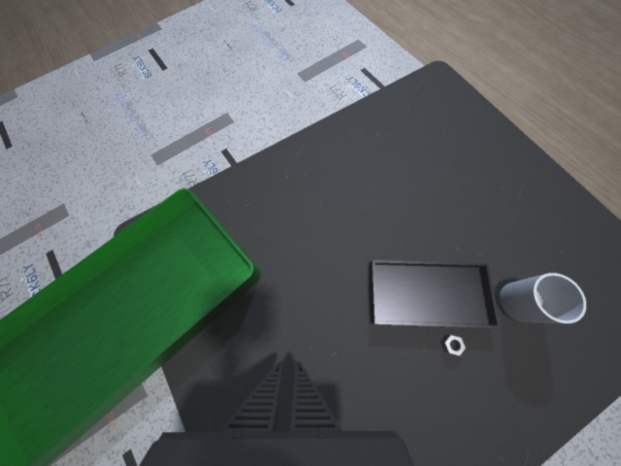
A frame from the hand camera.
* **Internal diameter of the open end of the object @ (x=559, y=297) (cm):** 3.0 cm
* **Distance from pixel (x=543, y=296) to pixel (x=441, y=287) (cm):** 7.7 cm
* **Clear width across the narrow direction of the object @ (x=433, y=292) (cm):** 4.6 cm
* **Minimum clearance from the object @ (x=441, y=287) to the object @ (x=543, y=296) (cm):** 1.0 cm
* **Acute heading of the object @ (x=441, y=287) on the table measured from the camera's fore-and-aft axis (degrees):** 83 degrees
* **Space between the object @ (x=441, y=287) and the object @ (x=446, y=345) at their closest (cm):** 0.6 cm
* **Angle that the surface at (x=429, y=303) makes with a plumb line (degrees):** 90 degrees
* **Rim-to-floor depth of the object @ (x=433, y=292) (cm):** 0.9 cm
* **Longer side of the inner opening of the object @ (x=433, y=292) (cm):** 9.0 cm
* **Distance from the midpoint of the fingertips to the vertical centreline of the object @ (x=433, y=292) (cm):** 12.0 cm
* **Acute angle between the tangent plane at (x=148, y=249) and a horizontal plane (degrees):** 0 degrees
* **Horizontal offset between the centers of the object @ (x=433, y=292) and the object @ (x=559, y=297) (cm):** 7.4 cm
